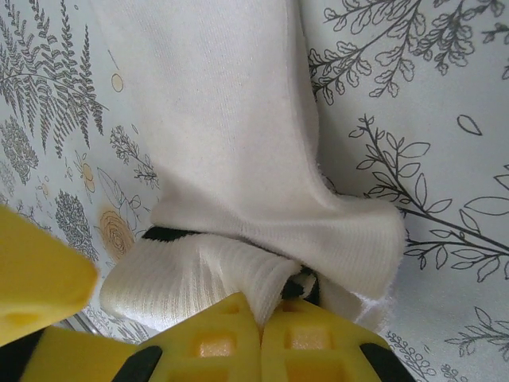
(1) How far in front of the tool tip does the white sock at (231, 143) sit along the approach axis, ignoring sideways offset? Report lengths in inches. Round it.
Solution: 1 inch
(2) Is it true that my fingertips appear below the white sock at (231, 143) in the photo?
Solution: yes
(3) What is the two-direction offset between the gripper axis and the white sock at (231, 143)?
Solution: 0.9 cm to the left, 4.4 cm up
